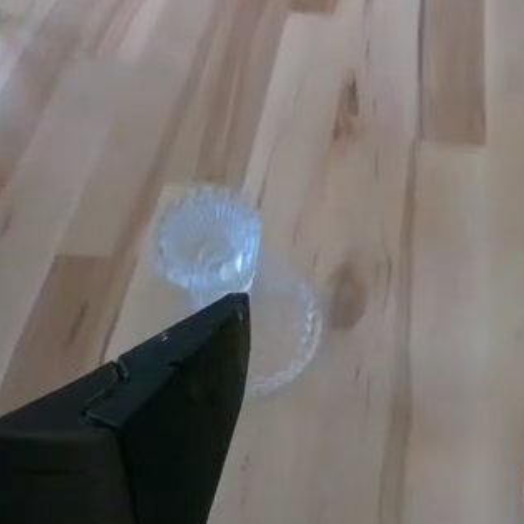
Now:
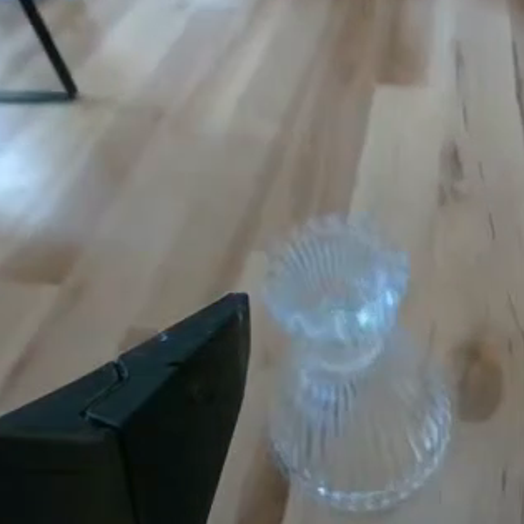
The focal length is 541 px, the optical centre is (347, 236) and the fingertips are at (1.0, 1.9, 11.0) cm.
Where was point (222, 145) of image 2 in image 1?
[137, 74]
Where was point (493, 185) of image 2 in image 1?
[383, 122]
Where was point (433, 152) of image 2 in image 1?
[334, 87]
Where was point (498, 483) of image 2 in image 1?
[353, 375]
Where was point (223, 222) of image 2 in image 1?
[139, 154]
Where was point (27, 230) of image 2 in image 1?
out of view
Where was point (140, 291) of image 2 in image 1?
[64, 220]
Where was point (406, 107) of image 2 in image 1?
[314, 38]
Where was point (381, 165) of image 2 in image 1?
[286, 99]
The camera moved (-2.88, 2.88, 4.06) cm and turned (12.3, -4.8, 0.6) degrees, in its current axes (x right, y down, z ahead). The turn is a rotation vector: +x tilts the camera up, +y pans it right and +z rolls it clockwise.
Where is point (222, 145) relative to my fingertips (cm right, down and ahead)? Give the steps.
Match in image 1: (137, 74)
Lens distortion: small
With the camera's turn undone = (137, 74) rotated by (-12.3, 4.8, -0.6) degrees = (194, 199)
Parallax in y = 199 - 145 = 54 px
Pixels from centre = 199 - 236 = -37 px
Depth = (focal length * move down - pixels from centre * move ahead) / parallax = (541 * 2.88 - (-37) * 4.06) / 54 = (1558.08 - (-150.22)) / 54 = 1708.3 / 54 = 31.6 cm
Right of the camera = (x - centre x) * depth / focal length = (222 - 347) * 31.6 / 541 = -7.3 cm
Down from the camera = (y - centre y) * depth / focal length = (145 - 236) * 31.6 / 541 = -5.3 cm
From the fingertips = (right, down, depth) - fingertips = (-7.3, -5.3, 31.6) - (1.0, 1.9, 11.0) = (-8.3, -7.2, 20.6) cm
Between the fingers? no
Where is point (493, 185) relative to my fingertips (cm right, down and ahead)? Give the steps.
Match in image 1: (383, 122)
Lens distortion: small
With the camera's turn undone = (383, 122) rotated by (-12.3, 4.8, -0.6) degrees = (427, 239)
Parallax in x = 427 - 493 = -66 px
Pixels from centre = 427 - 347 = 80 px
Depth = (focal length * move right - pixels from centre * move ahead) / parallax = (541 * (-2.88) - 80 * 4.06) / (-66) = (-1558.08 - 324.8) / (-66) = -1882.88 / (-66) = 28.5 cm
Right of the camera = (x - centre x) * depth / focal length = (493 - 347) * 28.5 / 541 = 7.7 cm
Down from the camera = (y - centre y) * depth / focal length = (185 - 236) * 28.5 / 541 = -2.7 cm
From the fingertips = (right, down, depth) - fingertips = (7.7, -2.7, 28.5) - (1.0, 1.9, 11.0) = (6.7, -4.6, 17.5) cm
Between the fingers? no
